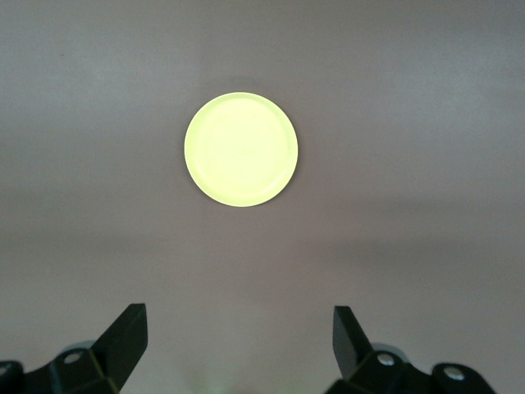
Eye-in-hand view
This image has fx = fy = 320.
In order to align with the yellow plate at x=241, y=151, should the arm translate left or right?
left
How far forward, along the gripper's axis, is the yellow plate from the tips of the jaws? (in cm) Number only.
37
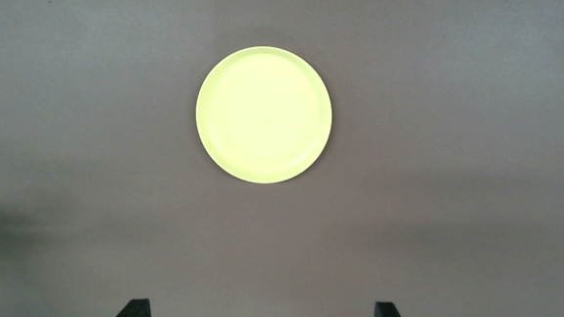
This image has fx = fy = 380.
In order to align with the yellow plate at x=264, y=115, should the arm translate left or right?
left
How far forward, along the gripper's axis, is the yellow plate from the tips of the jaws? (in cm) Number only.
37
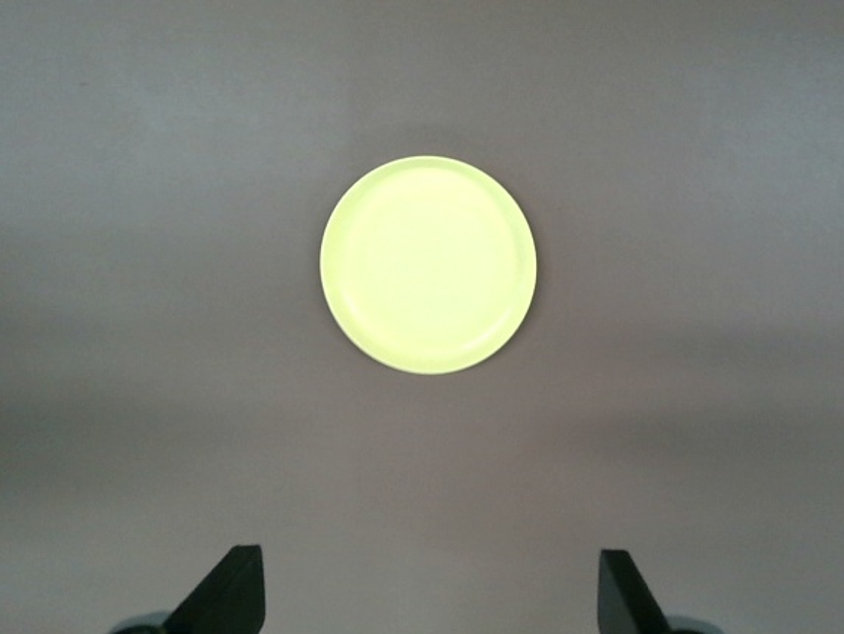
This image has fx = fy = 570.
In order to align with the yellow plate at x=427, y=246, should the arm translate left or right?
left
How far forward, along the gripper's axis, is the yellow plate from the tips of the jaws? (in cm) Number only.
34
